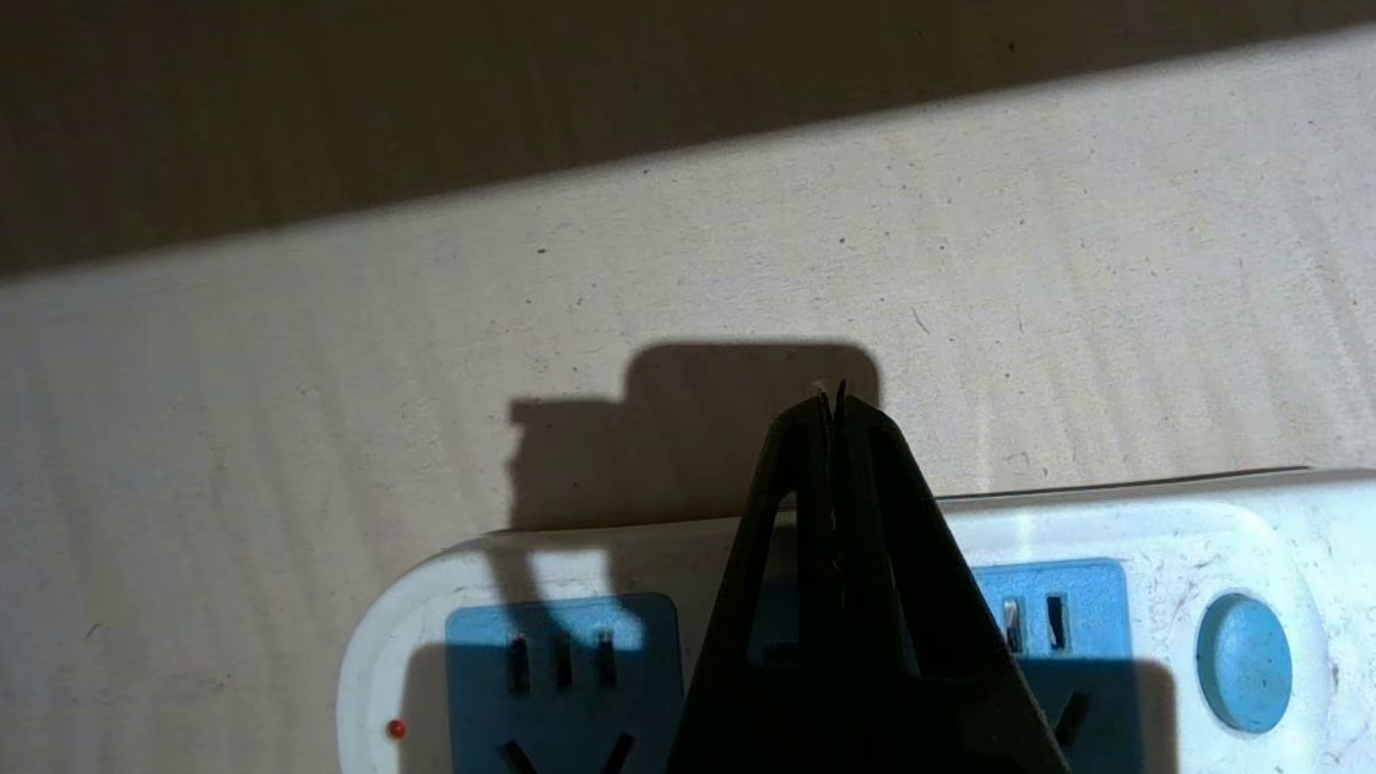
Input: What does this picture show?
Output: A dark gripper reaches over a white and blue power strip lying on a pale surface, with strong shadows around it.
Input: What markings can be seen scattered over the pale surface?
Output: Small dark specks
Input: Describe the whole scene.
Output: A white power strip with blue socket panels, a round blue button and a small red dot lies along the bottom of the view on a pale, speckled surface. A black, tapering gripper with its tips close together reaches up over the strip from the bottom. The light is uneven, with a dark band across the top and the gripper's shadow falling on the strip and the surface behind it.
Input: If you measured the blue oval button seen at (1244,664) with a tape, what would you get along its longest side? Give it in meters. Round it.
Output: 0.02 meters.
